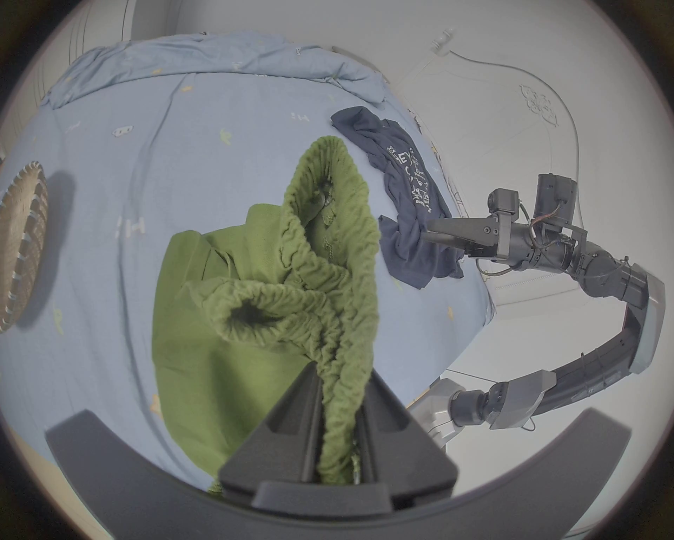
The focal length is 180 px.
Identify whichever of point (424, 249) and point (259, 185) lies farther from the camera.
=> point (424, 249)
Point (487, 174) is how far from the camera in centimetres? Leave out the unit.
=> 55.8
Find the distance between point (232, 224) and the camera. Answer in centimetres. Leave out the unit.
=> 24.2
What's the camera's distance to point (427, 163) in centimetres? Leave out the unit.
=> 63.5
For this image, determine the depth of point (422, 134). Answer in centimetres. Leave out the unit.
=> 73.7
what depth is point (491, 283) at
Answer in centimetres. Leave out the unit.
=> 59.9
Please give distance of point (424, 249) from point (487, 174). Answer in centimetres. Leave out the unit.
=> 55.0
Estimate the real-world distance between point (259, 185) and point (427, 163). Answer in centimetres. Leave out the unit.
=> 68.5
